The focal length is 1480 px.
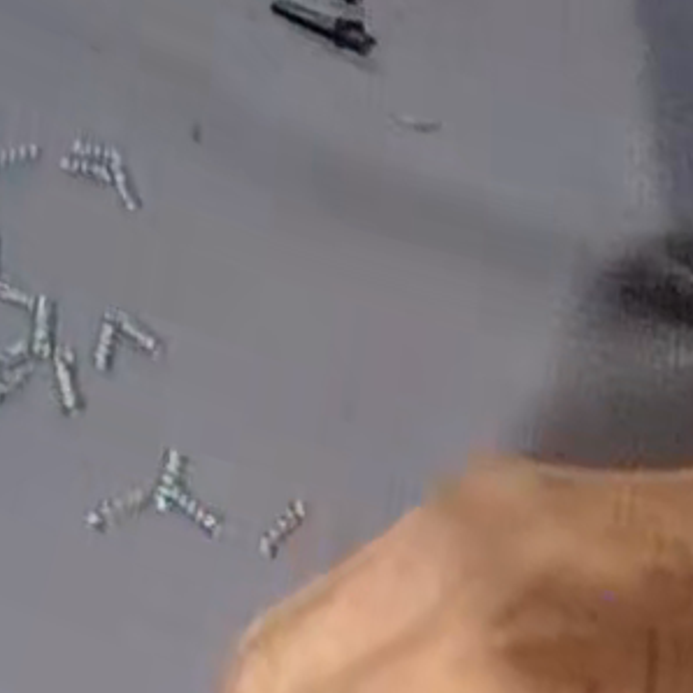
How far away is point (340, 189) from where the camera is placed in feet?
1.264

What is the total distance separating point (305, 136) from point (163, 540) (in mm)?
119

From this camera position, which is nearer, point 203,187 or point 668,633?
point 668,633

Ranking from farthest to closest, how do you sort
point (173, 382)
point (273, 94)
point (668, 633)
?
point (273, 94), point (173, 382), point (668, 633)

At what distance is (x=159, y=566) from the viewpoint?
0.327m

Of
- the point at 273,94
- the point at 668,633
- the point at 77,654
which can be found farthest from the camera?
the point at 273,94

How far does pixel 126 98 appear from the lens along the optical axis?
1.331 feet

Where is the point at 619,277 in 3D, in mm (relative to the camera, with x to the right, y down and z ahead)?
(66, -16, 354)

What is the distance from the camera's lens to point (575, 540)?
213 mm

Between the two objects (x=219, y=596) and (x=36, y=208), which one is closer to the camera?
(x=219, y=596)

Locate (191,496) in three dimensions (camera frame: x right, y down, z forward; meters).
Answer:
(-0.034, 0.033, 0.338)

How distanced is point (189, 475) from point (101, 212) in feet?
0.273

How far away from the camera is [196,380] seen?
1.176 feet

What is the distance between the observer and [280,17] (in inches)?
16.60

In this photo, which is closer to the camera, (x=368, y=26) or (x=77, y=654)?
(x=77, y=654)

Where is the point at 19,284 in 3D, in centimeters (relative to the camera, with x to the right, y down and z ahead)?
(-8.0, -1.6, 37.6)

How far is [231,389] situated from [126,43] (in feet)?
0.385

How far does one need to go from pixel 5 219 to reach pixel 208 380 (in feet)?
0.241

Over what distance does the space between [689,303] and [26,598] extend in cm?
16.4

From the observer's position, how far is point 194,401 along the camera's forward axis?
13.93 inches

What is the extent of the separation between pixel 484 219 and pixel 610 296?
0.039 metres

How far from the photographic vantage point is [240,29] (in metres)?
0.416

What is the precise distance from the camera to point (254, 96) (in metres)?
0.403
